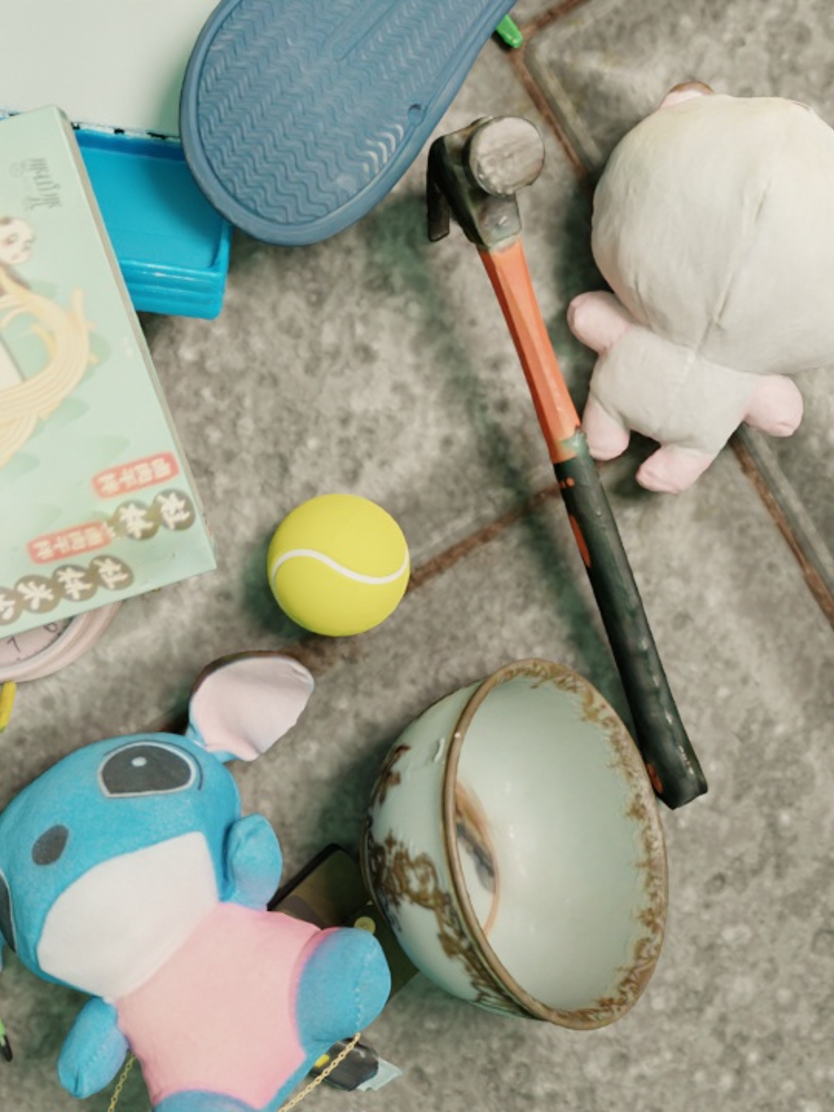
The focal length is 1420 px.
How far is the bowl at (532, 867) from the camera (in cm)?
64.3
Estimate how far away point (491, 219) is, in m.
0.621
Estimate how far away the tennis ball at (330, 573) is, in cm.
64.9
